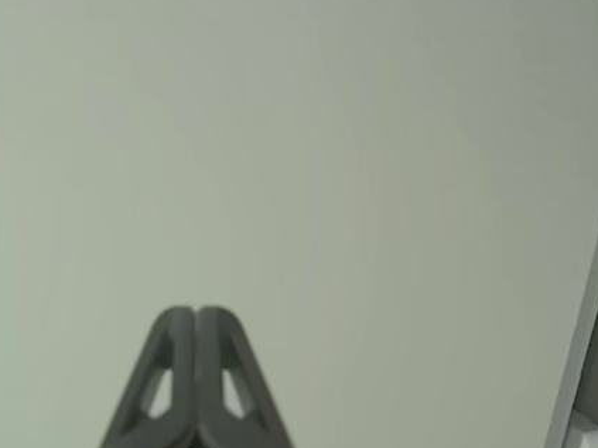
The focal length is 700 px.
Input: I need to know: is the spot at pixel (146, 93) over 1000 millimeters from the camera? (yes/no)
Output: no
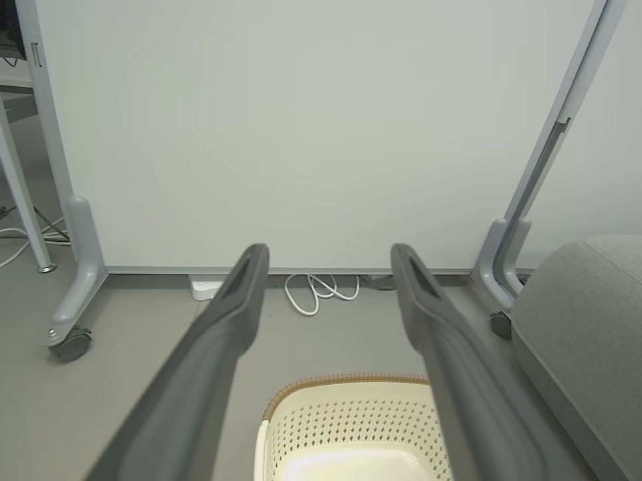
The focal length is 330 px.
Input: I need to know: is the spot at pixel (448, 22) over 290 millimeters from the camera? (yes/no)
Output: yes
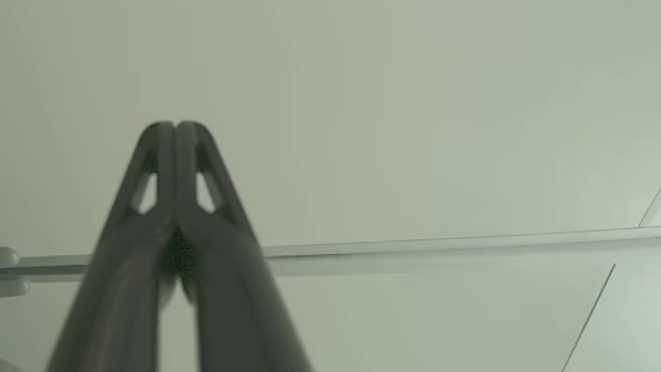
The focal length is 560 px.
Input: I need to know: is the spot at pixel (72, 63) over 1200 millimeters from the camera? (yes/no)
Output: no
